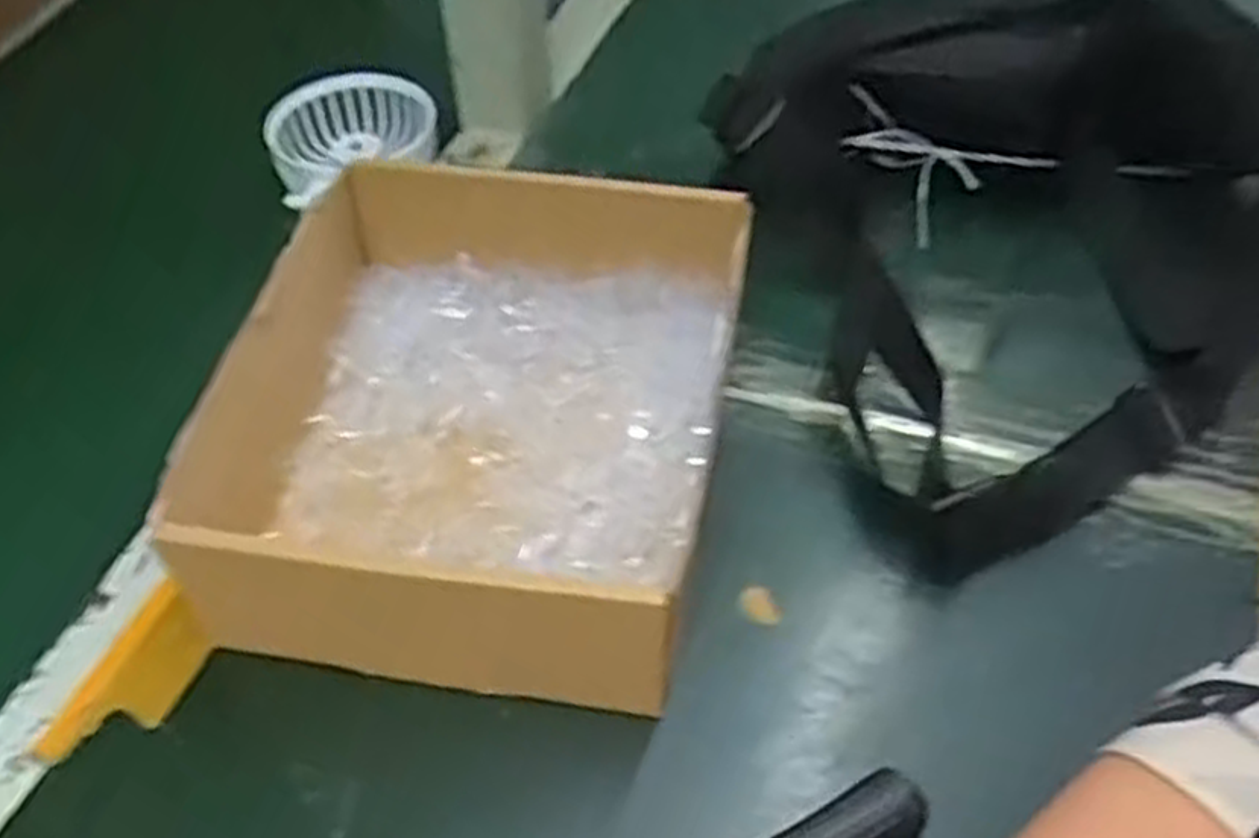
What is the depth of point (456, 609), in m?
0.399
